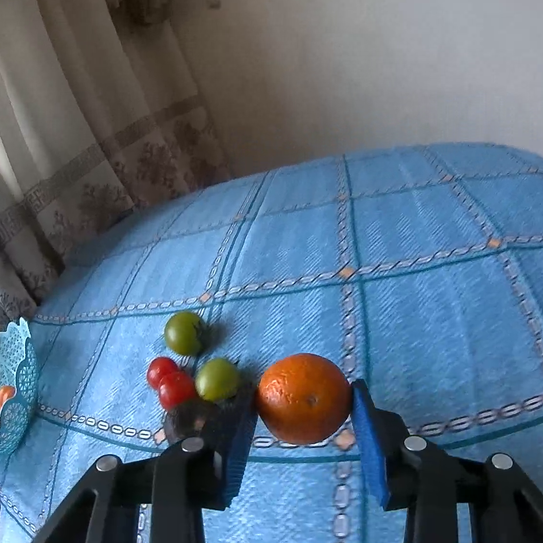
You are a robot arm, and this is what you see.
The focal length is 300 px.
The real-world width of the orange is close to 0.037 meters.
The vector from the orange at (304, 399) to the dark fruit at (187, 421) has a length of 0.088 meters.
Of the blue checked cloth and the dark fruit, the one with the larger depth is the blue checked cloth.
